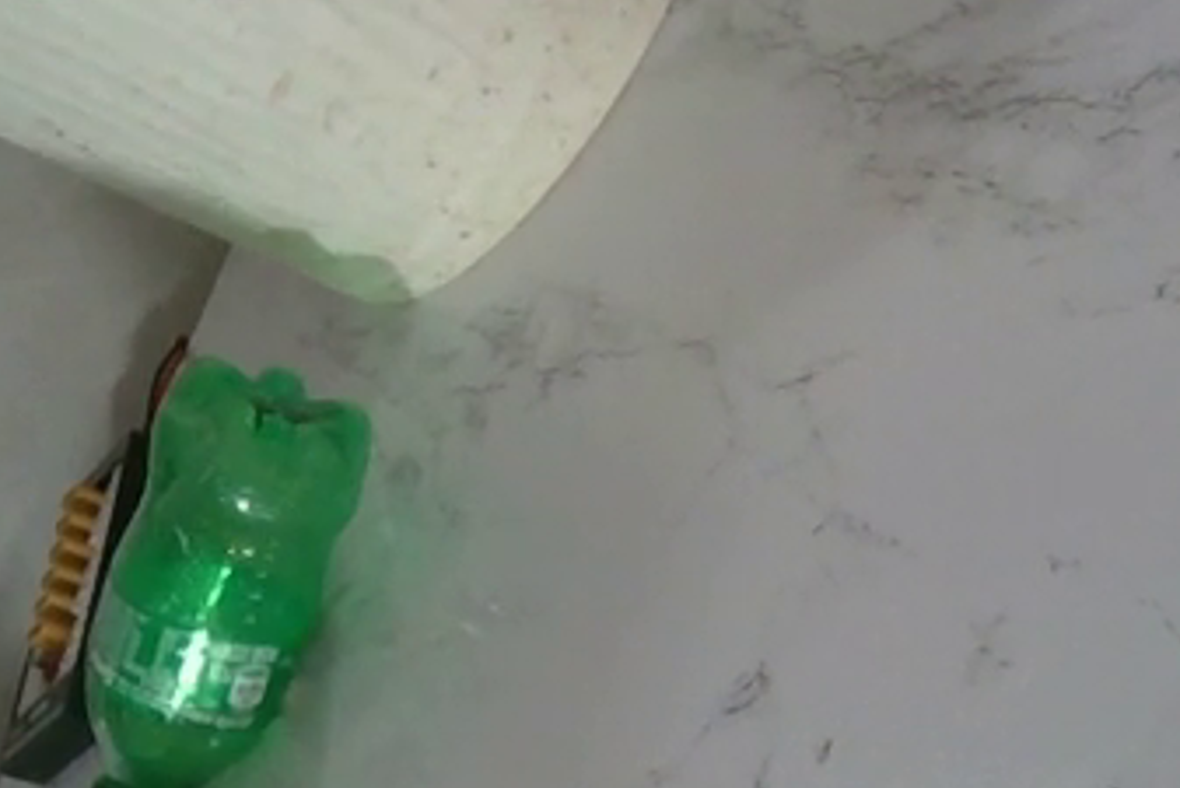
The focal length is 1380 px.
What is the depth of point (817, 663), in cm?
26.4
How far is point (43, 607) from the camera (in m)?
0.58
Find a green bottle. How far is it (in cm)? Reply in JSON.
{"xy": [215, 597], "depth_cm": 39.1}
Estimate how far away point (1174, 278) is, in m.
0.24
